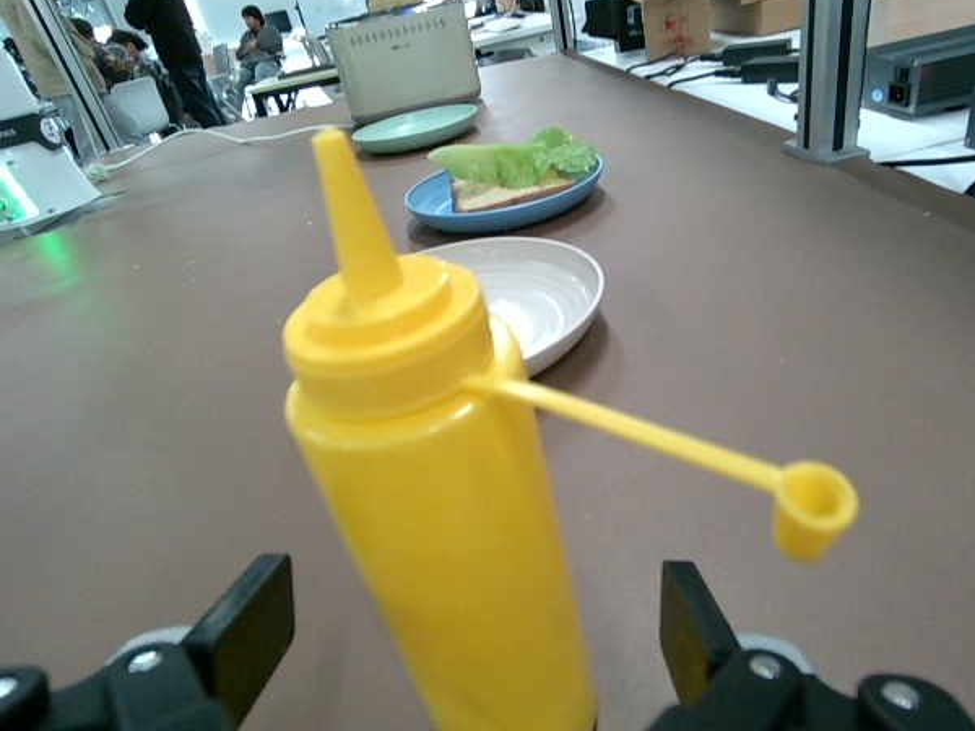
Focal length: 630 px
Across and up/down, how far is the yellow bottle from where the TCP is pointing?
left: 0.2 in; up: 1.8 in
